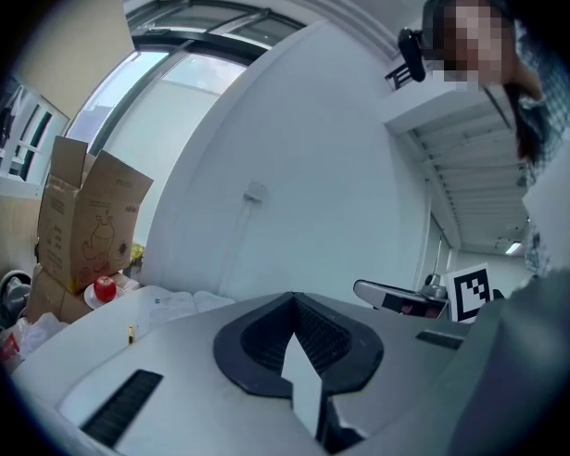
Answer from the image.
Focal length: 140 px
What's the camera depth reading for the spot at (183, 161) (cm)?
~47.3 cm.
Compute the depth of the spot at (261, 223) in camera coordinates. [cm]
~61.7 cm.
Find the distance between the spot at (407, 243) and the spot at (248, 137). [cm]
~155.4 cm.
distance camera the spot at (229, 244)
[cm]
~57.2 cm.
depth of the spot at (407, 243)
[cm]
~108.8 cm.
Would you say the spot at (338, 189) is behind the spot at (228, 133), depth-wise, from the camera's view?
Yep.
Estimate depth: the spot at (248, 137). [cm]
~57.5 cm.
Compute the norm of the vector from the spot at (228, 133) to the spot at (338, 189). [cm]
~63.8 cm.
